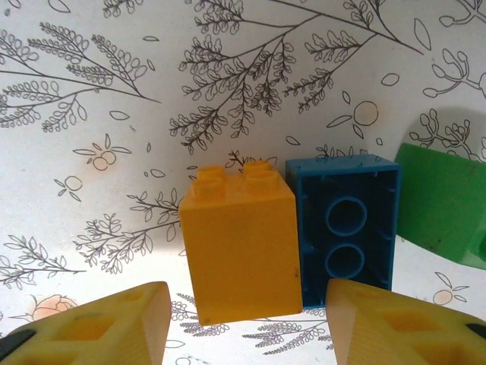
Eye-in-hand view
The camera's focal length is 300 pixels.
### From the camera's view, is it untrue that the blue brick at (349, 232) is not to the right of the green brick at (444, 213)?
No

### If the next step is grabbing the green brick at (444, 213), which way, right or left in the camera image, should the gripper head?
Right

### Does a push to the right in the image carry the orange-yellow brick at (239, 243) away from or toward the blue brick at (349, 232)?
Toward

